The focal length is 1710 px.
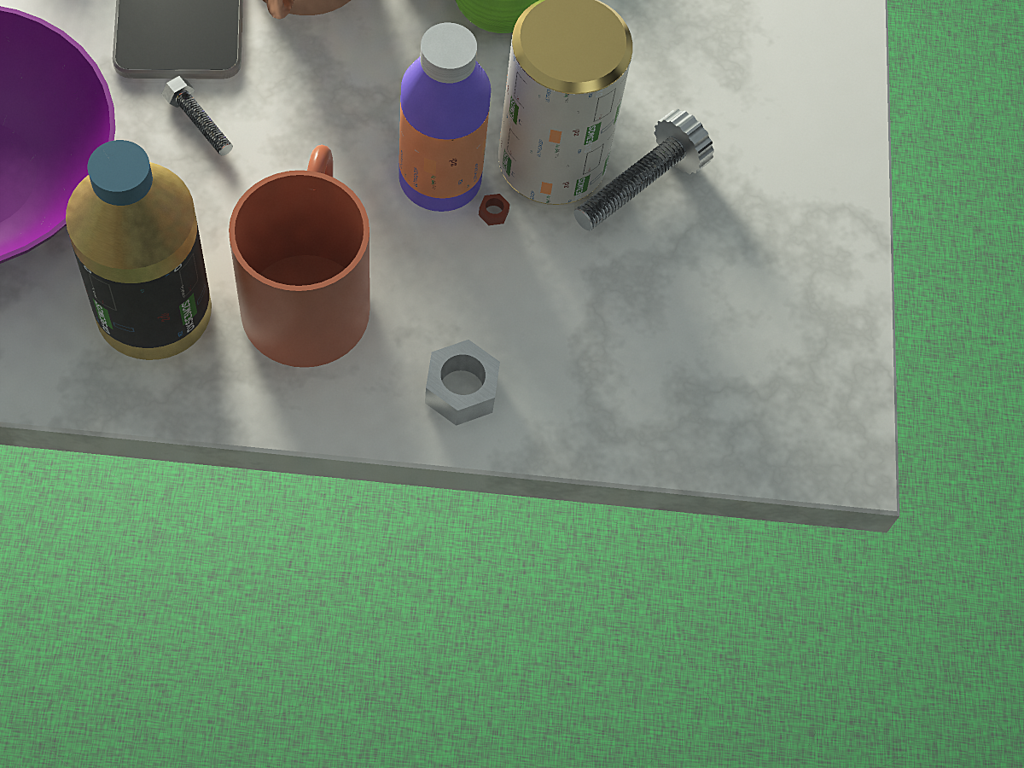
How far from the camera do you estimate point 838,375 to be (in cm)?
98.9

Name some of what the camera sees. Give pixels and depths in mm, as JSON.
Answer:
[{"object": "bottle", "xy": [139, 253], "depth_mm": 865}, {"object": "bolt", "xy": [671, 151], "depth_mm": 1018}]

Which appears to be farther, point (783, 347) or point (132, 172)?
point (783, 347)

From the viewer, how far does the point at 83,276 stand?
90.7 centimetres

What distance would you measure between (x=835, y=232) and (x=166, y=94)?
16.13 inches

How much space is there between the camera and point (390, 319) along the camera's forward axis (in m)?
0.984

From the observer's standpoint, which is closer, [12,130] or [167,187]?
[167,187]

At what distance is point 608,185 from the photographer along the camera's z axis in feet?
3.304

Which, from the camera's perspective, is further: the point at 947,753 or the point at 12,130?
the point at 947,753

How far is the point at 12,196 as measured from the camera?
3.266ft

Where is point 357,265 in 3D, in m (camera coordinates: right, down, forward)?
(-0.081, -0.062, 0.898)

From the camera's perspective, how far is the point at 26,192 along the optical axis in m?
0.997

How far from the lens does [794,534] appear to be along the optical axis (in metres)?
1.872

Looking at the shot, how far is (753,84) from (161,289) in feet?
1.323

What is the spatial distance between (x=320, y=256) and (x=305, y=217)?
4.3 cm

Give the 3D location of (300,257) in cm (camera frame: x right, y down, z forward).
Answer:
(-12.2, -7.3, 99.2)

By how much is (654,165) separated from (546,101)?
10.7 centimetres

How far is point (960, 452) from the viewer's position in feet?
6.331
